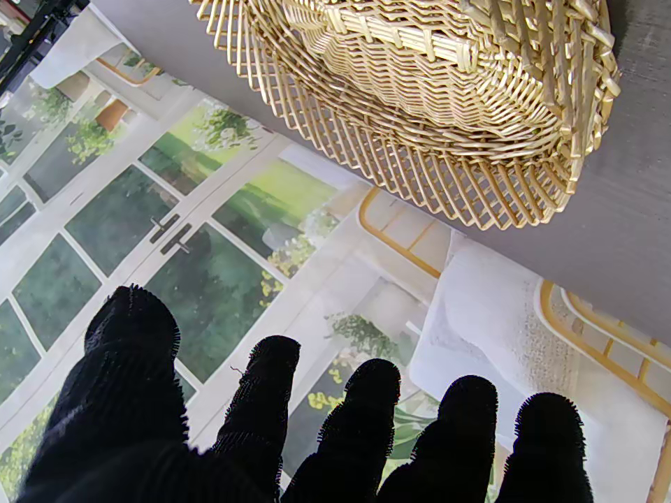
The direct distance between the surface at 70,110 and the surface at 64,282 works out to 51 cm.
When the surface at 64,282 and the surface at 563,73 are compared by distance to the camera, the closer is the surface at 563,73.
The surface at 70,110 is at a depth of 98 cm.
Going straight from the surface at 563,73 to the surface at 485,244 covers 38 cm.
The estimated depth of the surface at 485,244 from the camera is 52 cm.
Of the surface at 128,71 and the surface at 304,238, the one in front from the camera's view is the surface at 304,238.
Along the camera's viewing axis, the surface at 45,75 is 99 cm out.
